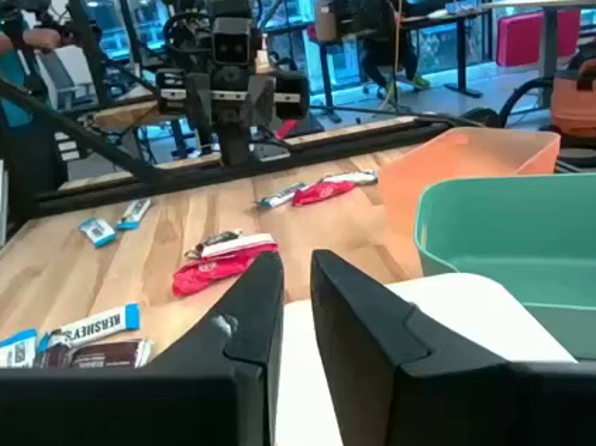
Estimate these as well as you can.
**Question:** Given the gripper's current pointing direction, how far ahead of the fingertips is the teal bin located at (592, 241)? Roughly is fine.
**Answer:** 24 cm along the approach axis.

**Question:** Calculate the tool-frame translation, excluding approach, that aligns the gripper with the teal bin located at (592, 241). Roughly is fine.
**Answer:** You'd move 26 cm to the right and 11 cm down.

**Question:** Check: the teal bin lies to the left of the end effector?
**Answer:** Nope

